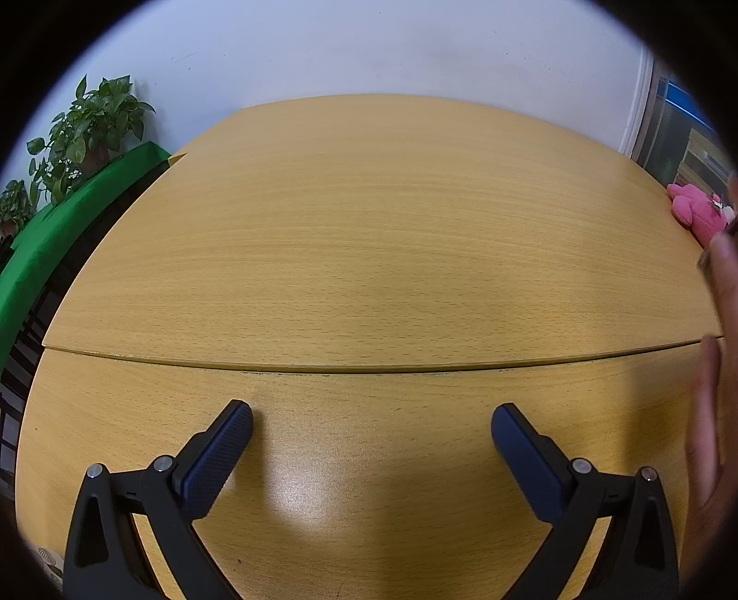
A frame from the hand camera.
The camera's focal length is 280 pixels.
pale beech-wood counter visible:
yes
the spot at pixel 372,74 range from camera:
53.4 centimetres
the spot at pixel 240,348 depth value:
12.8 centimetres
